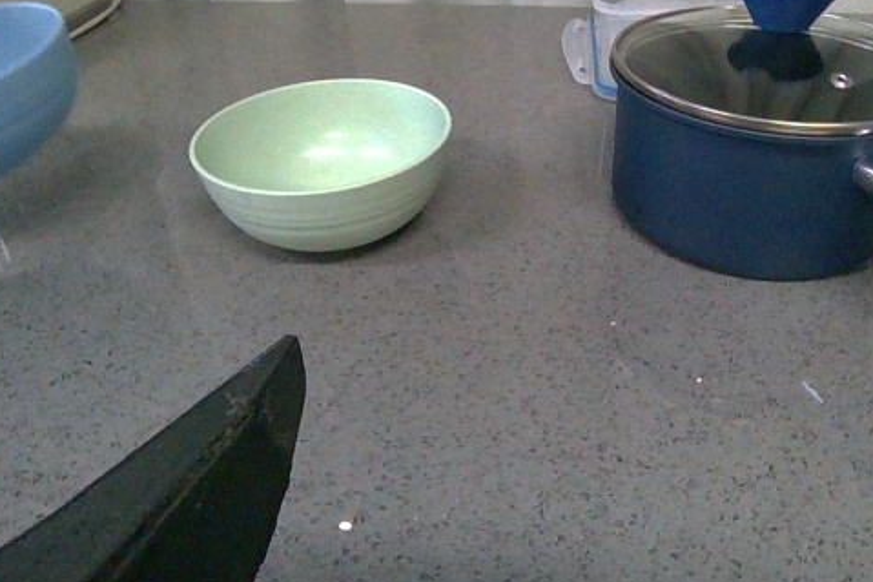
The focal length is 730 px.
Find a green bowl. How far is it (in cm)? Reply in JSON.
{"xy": [316, 165], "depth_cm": 43.7}
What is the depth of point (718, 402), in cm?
29.6
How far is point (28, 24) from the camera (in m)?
0.407
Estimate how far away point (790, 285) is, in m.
0.363
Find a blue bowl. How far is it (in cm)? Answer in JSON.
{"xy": [11, 73], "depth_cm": 33.3}
